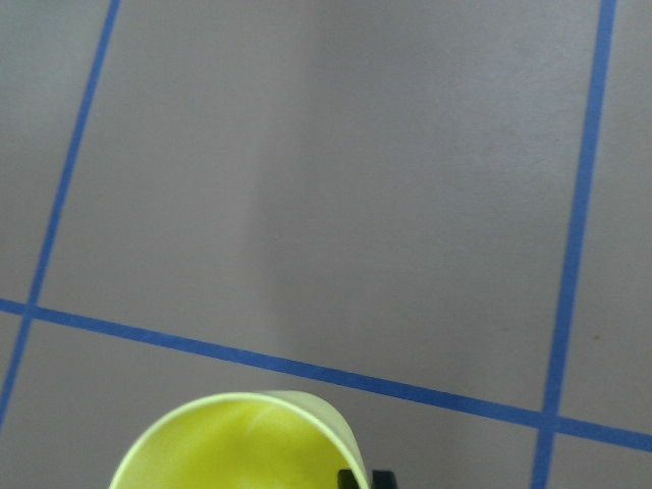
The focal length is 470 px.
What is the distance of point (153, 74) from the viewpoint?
0.397m

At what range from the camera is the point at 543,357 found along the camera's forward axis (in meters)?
0.304

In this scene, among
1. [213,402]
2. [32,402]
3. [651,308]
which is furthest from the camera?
[32,402]

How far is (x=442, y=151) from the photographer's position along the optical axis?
13.30 inches

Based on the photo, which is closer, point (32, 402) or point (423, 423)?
point (423, 423)

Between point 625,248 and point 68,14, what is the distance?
493mm

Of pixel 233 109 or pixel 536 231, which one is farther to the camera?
pixel 233 109

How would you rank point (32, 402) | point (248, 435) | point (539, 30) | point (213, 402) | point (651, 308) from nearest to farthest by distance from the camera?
point (213, 402) → point (248, 435) → point (651, 308) → point (539, 30) → point (32, 402)

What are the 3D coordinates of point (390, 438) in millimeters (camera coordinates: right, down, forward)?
(43, 131, 313)

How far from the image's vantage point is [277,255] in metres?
0.350

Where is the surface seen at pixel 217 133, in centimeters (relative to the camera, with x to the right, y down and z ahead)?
(-8.7, -8.7, 37.6)

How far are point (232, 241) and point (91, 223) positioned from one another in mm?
125

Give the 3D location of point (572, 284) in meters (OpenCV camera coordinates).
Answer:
(0.161, 0.027, 0.307)

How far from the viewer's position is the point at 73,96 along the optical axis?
1.343 ft

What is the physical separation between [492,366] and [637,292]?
4.02 inches

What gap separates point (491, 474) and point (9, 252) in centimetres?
40.9

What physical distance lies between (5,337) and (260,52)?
0.312m

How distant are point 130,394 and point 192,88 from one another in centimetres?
24.7

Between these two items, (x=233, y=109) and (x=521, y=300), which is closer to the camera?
(x=521, y=300)

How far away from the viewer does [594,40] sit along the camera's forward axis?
330 mm

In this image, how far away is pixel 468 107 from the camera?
0.340 m

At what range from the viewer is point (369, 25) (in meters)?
0.365

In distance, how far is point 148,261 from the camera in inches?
14.54
